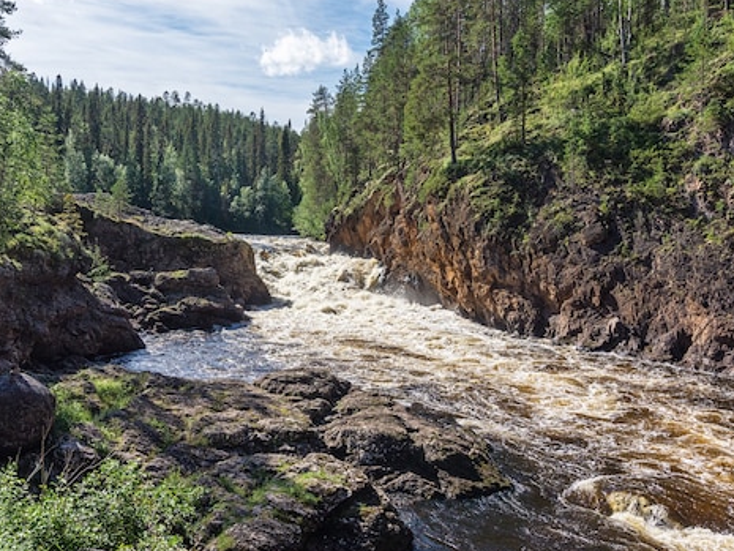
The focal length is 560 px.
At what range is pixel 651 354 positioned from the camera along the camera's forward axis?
23.8 meters

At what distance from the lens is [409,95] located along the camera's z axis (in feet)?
147

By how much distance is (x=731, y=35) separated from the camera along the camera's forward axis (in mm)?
29908

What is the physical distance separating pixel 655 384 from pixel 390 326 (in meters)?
14.0

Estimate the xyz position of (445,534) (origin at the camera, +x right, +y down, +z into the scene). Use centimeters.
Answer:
(146, 488, 1071)

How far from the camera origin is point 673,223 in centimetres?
2534

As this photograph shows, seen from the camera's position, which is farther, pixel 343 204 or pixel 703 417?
pixel 343 204

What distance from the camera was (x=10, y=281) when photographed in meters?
20.6

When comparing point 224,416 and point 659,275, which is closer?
point 224,416

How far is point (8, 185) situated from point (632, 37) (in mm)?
41998

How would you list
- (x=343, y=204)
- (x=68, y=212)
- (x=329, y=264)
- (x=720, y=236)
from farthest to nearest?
1. (x=343, y=204)
2. (x=329, y=264)
3. (x=68, y=212)
4. (x=720, y=236)

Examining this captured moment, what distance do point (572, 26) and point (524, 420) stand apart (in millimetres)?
40368

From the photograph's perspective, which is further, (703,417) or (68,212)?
(68,212)

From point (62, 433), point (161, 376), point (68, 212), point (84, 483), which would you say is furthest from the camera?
point (68, 212)

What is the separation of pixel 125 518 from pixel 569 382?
16651mm

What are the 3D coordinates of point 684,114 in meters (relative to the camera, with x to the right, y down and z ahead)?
(14.98, -7.67, 27.90)

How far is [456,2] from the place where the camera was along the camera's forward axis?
39.4 metres

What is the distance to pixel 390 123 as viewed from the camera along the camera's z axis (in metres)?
53.2

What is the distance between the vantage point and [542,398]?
1873 centimetres

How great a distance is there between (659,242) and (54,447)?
24377mm

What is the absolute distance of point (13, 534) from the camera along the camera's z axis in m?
6.20

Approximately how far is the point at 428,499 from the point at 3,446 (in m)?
8.69

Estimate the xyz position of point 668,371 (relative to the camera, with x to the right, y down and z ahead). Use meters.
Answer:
(11.23, 3.61, 22.05)
